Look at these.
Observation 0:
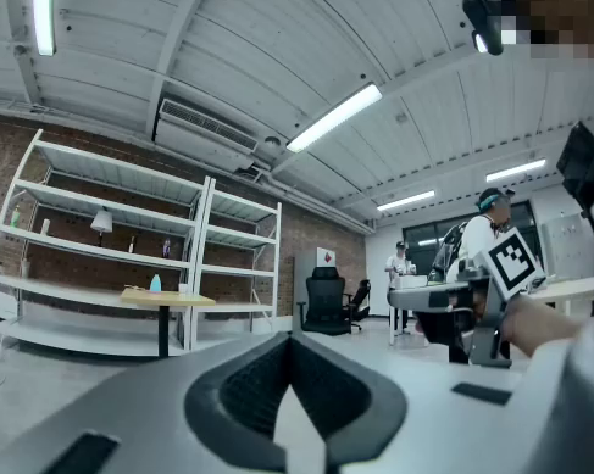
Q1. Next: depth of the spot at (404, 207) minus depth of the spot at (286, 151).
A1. 5.7 ft

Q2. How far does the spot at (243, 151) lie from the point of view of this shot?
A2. 7.7 ft

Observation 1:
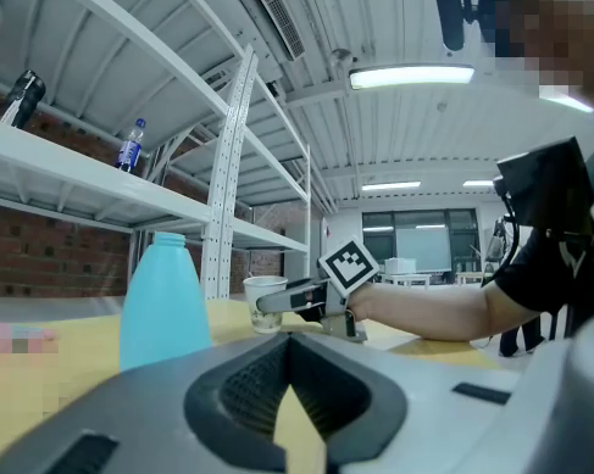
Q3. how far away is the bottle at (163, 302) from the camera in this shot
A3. 0.4 ft

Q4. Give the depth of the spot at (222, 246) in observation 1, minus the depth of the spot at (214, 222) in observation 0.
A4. -6.2 ft

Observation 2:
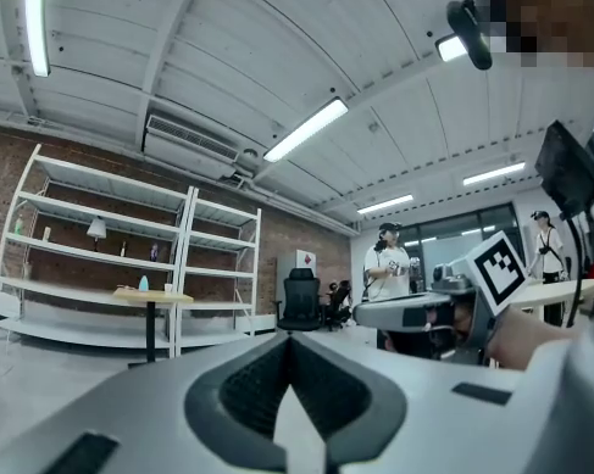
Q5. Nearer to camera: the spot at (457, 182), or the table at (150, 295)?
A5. The table at (150, 295)

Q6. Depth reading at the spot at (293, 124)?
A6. 7.2 ft

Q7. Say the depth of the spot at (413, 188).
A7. 11.6 ft

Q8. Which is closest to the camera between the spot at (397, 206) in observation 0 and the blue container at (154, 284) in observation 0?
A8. The blue container at (154, 284) in observation 0

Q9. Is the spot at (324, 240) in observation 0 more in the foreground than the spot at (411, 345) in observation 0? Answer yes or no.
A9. No

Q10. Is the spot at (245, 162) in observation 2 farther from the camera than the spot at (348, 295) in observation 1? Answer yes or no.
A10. Yes

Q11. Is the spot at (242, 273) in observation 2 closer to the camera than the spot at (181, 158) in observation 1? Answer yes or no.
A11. No

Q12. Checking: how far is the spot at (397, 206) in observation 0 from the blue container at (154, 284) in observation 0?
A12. 16.6 ft

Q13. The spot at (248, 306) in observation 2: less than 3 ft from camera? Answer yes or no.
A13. No

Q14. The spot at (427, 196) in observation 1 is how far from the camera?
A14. 14.6 ft

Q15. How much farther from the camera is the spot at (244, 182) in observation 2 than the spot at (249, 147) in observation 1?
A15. 7.2 ft

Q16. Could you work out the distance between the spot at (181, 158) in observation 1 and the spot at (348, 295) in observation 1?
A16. 3.5 ft

